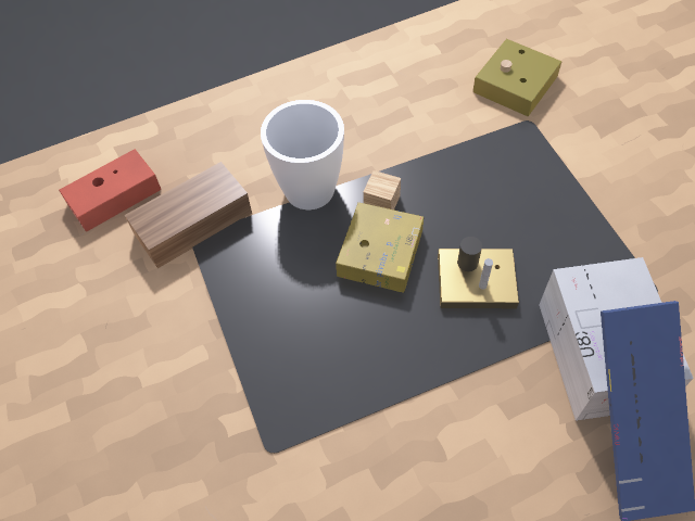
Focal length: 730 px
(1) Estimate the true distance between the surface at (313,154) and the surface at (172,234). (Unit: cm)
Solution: 14.2
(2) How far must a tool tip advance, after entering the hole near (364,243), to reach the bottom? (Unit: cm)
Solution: 0.4
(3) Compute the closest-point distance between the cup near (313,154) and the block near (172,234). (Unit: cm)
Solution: 2.7
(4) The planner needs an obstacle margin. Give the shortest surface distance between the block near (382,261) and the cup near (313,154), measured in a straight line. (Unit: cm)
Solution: 2.5
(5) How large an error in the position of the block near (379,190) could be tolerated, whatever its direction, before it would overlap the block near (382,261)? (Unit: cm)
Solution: 0.6
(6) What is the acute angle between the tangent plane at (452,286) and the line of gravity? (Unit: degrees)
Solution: 90
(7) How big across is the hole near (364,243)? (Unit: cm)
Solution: 0.8
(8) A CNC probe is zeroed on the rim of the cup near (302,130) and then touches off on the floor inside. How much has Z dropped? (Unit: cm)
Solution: 7.0
